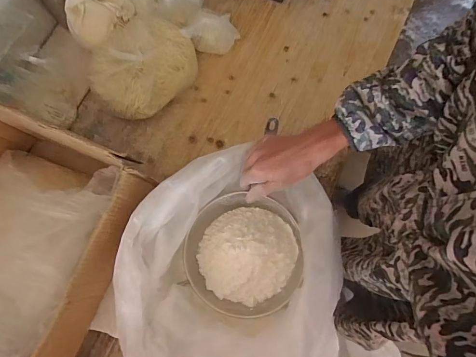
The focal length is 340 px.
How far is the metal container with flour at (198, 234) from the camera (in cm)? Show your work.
Opposite edges: (242, 191), (242, 319)
True span ≈ 22.5 cm
Span in the image = 319 - 191 = 128 px
Distance = focal length × true span / span in the image = 340 × 22.5 / 128 = 59.8 cm
